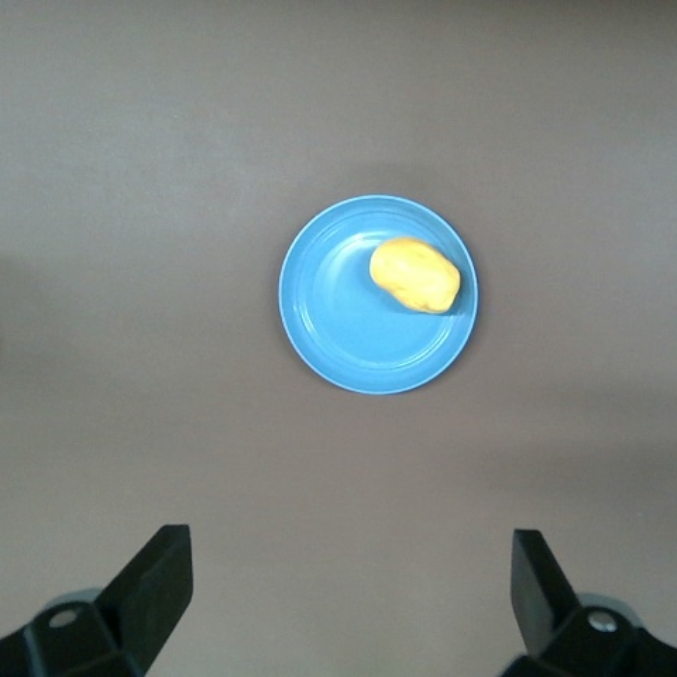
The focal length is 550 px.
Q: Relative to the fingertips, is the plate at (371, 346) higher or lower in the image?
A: higher
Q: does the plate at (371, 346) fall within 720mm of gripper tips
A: yep
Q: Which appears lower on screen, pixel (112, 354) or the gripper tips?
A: the gripper tips
